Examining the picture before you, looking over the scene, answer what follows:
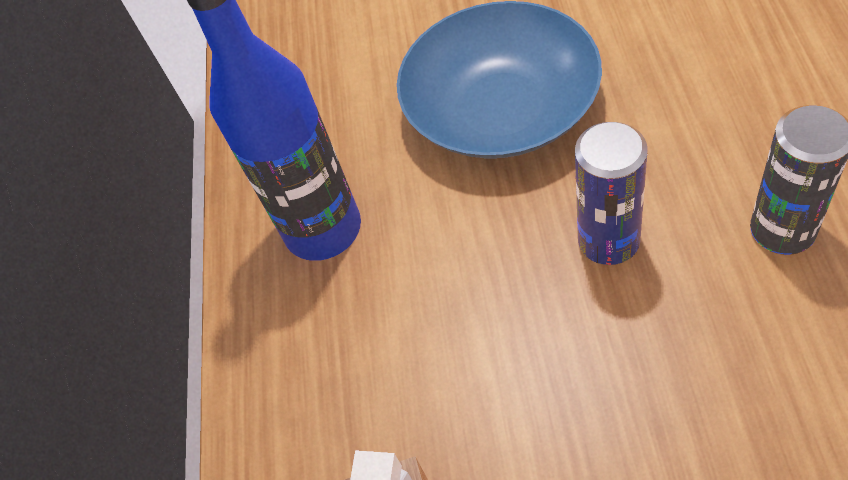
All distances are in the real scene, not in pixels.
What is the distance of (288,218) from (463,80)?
0.829 feet

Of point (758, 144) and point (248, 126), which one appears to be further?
point (758, 144)

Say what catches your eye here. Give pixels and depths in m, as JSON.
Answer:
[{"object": "can", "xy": [610, 191], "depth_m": 0.645}]

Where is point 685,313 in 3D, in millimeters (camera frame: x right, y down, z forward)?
(213, 60, 705)

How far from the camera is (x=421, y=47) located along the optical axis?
2.821 feet

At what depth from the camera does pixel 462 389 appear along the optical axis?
0.70 meters

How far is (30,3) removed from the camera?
1.16 m

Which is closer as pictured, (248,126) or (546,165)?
(248,126)

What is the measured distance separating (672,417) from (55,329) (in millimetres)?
750

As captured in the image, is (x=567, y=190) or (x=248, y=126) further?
(x=567, y=190)

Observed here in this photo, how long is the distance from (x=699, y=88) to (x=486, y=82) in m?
0.21

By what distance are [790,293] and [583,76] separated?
0.28 meters

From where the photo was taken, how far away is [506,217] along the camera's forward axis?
784mm

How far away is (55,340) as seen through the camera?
104.7cm

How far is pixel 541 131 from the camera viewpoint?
821 mm

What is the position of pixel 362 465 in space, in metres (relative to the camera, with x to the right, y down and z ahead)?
(-0.039, 0.144, 0.553)

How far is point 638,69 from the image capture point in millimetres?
851

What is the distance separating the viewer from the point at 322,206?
28.86 inches
